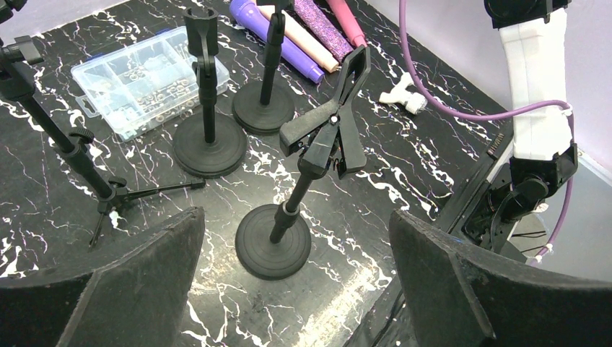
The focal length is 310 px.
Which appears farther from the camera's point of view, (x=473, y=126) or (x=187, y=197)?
(x=473, y=126)

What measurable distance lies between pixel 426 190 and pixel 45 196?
1.926 ft

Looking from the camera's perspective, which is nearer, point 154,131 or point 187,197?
point 187,197

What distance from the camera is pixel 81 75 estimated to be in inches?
18.21

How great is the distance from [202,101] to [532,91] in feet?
1.409

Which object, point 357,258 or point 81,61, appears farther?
point 81,61

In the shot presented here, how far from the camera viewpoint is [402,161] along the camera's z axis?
0.572m

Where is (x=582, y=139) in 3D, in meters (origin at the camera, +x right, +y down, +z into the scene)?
(0.615, -0.081, 0.672)

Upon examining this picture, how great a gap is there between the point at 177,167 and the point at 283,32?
9.89 inches

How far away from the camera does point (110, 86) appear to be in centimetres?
47.8

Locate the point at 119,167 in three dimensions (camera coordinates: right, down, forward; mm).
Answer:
(-268, -14, 459)

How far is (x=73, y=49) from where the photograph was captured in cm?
53.1

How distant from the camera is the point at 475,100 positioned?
686mm

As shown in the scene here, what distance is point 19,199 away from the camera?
0.412 metres

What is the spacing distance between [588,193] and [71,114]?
0.969m

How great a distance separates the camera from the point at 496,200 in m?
0.543

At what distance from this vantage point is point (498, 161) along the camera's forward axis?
62.3 centimetres
